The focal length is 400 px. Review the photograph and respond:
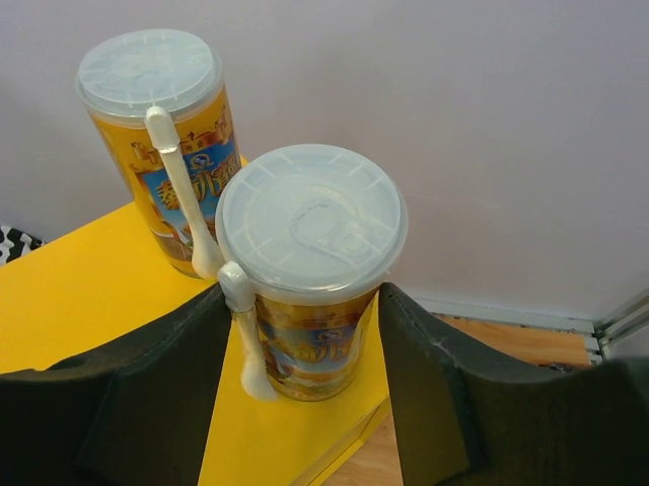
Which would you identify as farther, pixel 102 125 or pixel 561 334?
pixel 561 334

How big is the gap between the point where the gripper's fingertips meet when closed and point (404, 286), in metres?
0.527

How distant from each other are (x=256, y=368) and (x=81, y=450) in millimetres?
124

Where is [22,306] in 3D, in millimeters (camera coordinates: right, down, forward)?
(-202, 44, 263)

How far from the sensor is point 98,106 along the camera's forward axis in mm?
170

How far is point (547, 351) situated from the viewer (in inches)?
24.16

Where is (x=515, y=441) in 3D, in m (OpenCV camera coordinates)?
(0.026, 0.027, 0.051)

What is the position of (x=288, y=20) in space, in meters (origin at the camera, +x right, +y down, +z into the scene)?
(-0.029, -0.190, 0.338)

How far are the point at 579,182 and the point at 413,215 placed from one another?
18.8cm

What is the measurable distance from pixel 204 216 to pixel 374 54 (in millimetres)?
228

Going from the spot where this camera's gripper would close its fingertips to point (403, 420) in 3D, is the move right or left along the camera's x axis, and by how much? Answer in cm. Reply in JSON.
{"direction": "right", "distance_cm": 2.8}

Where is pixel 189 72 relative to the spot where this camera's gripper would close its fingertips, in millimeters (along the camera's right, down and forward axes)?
(-54, -96, 29)

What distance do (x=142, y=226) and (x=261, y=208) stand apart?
21.2 cm

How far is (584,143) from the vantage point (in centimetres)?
39.3

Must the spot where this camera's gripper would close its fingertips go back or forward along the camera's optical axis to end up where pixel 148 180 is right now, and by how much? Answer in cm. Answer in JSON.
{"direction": "forward", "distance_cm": 5.1}

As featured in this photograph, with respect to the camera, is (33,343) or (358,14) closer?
(33,343)

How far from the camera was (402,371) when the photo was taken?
0.348ft

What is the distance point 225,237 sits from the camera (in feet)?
0.417

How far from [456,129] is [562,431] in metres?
0.399

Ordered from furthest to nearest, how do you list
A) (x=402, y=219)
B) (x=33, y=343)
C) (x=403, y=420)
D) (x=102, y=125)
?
(x=33, y=343) > (x=102, y=125) > (x=402, y=219) > (x=403, y=420)

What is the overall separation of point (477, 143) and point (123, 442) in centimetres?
41.8

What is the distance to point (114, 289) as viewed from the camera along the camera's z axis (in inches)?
10.75

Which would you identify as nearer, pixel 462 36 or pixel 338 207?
pixel 338 207

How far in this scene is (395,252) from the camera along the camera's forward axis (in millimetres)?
125

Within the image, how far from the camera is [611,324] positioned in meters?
0.635

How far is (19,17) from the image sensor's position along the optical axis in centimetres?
36.6

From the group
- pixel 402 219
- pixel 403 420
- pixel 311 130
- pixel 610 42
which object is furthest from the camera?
pixel 311 130
